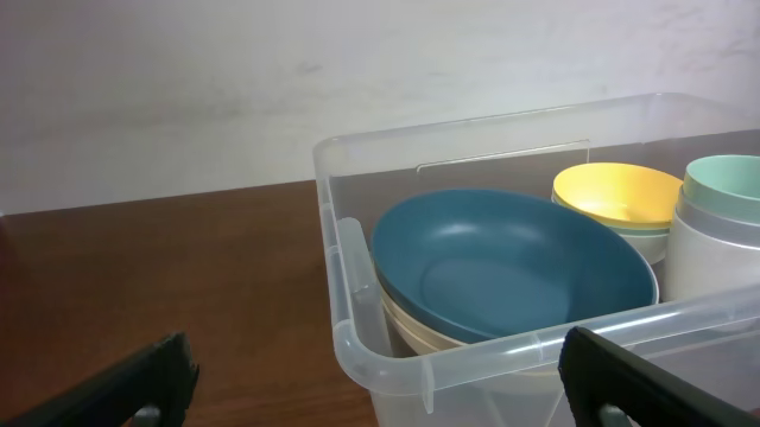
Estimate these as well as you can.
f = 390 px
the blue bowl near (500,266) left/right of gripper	right
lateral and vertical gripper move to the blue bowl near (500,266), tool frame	right: 10.7 cm, then down: 12.2 cm
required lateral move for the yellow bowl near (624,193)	right
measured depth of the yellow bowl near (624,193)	40.6 cm
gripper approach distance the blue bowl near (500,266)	22.0 cm
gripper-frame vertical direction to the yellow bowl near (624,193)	down
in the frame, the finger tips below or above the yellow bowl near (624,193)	below
